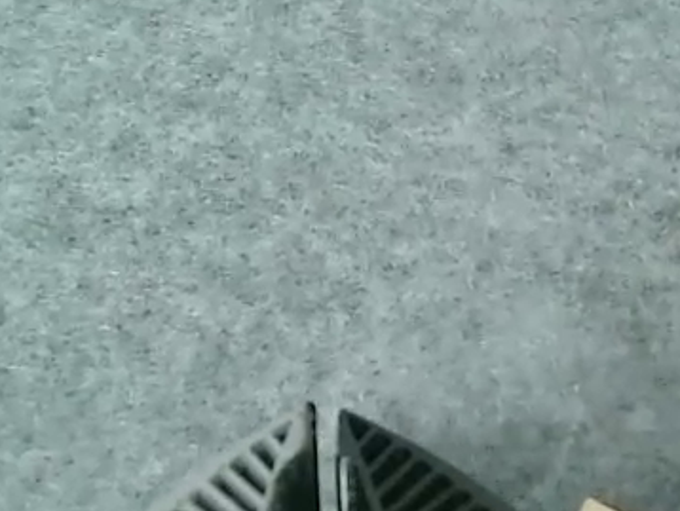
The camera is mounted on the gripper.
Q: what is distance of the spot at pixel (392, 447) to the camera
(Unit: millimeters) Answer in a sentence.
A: The spot at pixel (392, 447) sits 115 millimeters from the camera.
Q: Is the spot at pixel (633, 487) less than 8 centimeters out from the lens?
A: No.
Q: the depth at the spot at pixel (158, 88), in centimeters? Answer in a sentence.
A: The camera is separated from the spot at pixel (158, 88) by 19.7 centimeters.
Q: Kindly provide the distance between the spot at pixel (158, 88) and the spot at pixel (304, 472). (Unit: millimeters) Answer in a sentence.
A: Measured point to point, the spot at pixel (158, 88) and the spot at pixel (304, 472) are 109 millimeters apart.
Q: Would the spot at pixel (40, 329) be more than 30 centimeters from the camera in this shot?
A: No.
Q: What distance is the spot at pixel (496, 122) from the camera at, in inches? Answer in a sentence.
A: The distance from the camera to the spot at pixel (496, 122) is 7.7 inches.
